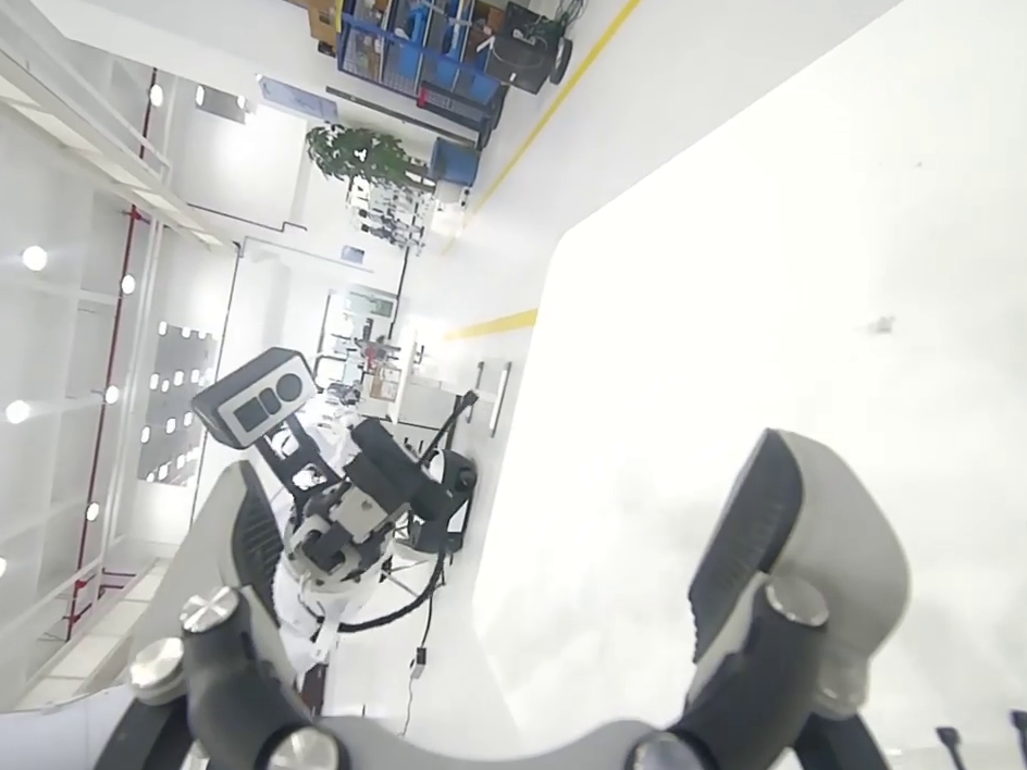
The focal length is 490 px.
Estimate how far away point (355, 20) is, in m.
3.822
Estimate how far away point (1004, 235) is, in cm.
19.4
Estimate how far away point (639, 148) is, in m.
1.946
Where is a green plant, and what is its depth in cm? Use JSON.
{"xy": [345, 153], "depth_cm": 496.2}
